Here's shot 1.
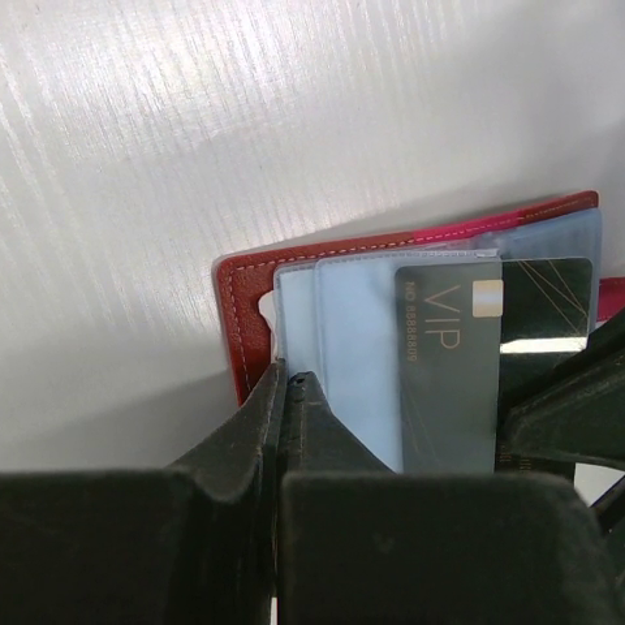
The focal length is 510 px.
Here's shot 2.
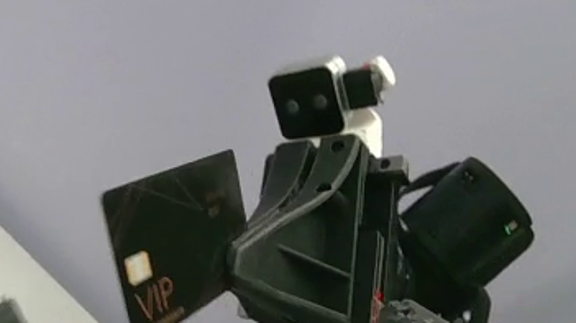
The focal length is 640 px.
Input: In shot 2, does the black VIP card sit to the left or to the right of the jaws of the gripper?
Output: Left
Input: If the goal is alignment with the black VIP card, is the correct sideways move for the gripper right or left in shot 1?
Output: Right
